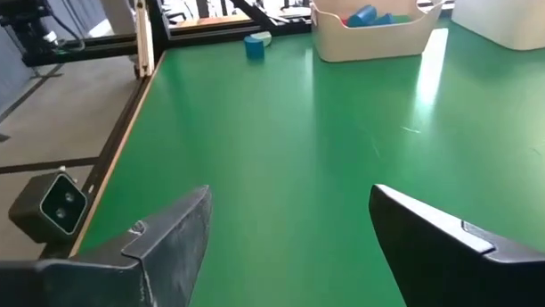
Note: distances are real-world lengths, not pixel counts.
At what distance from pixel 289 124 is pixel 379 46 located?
0.229 meters

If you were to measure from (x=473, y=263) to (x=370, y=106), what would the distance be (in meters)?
0.346

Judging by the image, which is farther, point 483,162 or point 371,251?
point 483,162

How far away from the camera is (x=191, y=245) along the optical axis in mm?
83

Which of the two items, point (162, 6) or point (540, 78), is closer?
point (540, 78)

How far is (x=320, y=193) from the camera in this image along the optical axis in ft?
0.929

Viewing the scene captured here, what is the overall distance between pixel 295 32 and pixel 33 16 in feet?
1.629

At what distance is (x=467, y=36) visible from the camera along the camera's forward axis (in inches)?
20.84

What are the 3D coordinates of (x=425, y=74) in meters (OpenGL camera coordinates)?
(0.233, 0.120, -0.438)

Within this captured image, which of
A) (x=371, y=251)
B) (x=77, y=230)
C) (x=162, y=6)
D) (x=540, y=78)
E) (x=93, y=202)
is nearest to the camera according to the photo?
(x=371, y=251)

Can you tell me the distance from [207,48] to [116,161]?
33.8 cm

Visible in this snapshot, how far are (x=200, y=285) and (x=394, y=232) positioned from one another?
0.181 m

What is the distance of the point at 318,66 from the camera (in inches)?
19.21

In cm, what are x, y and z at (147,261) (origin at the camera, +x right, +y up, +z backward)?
(-2.5, -2.2, -5.8)

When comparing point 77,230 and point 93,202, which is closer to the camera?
point 77,230

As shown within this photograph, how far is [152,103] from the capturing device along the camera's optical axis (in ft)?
1.454

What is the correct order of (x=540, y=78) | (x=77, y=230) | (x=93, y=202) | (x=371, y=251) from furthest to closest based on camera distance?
(x=540, y=78), (x=93, y=202), (x=77, y=230), (x=371, y=251)

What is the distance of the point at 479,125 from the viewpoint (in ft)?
1.109

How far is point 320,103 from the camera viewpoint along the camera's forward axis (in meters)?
0.400

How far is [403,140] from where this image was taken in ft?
1.082

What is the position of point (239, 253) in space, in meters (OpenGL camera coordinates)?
(-0.028, -0.083, -0.243)

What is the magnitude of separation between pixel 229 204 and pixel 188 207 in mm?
203

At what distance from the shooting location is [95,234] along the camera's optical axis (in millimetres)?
268
